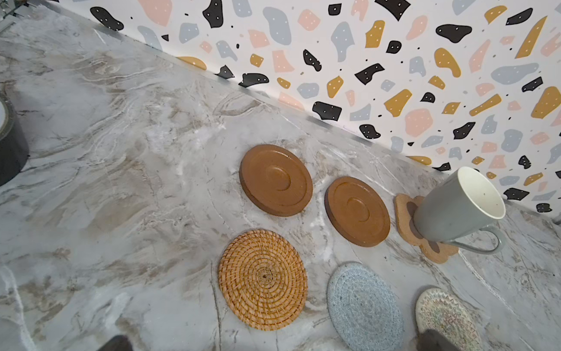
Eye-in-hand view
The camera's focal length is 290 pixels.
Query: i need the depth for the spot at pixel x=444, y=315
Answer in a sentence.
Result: The z-distance from the camera to the spot at pixel x=444, y=315 is 0.402 metres.
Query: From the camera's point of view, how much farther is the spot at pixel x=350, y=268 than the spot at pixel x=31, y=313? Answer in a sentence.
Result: The distance from the camera to the spot at pixel x=350, y=268 exceeds that to the spot at pixel x=31, y=313 by 0.147 metres.
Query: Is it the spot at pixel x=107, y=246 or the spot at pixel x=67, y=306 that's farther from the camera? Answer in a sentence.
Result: For the spot at pixel x=107, y=246 versus the spot at pixel x=67, y=306, the deeper object is the spot at pixel x=107, y=246.
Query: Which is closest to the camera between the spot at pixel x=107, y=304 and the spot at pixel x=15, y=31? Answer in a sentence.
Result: Looking at the spot at pixel x=107, y=304 and the spot at pixel x=15, y=31, what sits nearer the lens is the spot at pixel x=107, y=304.
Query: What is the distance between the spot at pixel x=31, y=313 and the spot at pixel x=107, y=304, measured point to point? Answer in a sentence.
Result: The straight-line distance between the spot at pixel x=31, y=313 and the spot at pixel x=107, y=304 is 0.056 metres.
